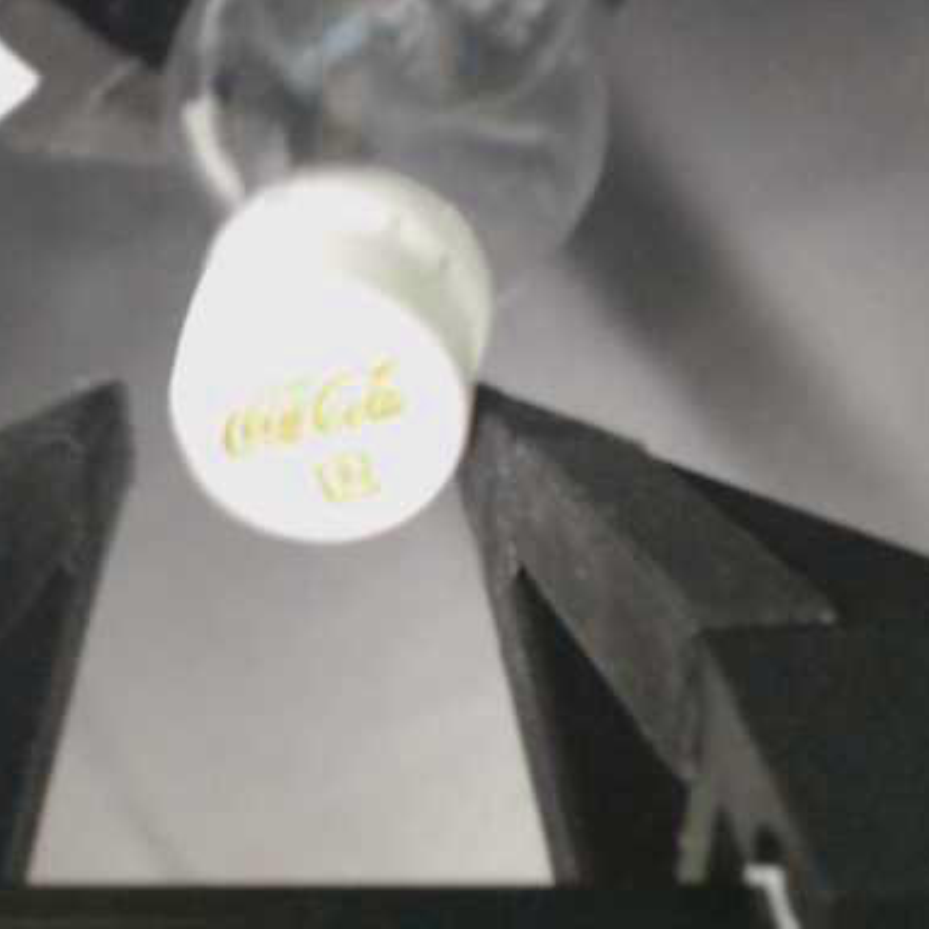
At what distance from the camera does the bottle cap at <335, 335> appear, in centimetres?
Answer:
17 cm
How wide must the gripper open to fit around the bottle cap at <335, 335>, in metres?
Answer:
0.03 m
